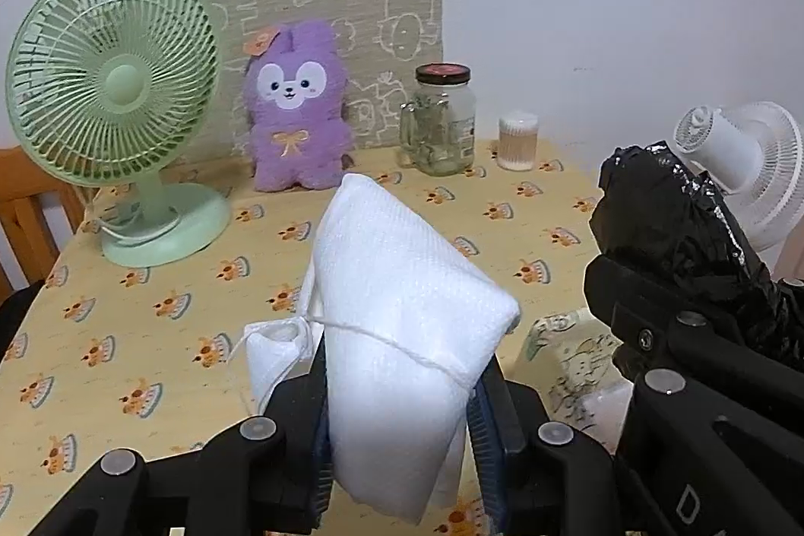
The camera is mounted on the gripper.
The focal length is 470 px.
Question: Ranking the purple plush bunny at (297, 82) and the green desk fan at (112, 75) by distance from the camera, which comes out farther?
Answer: the purple plush bunny

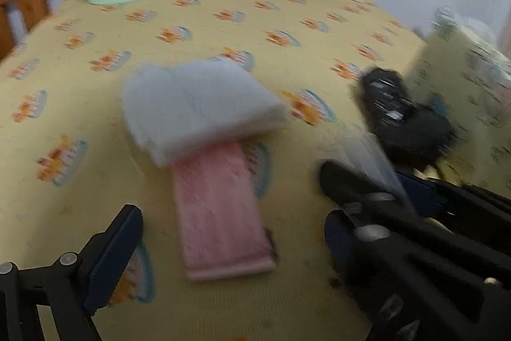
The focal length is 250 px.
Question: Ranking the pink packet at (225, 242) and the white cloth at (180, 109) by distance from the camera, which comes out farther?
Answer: the white cloth

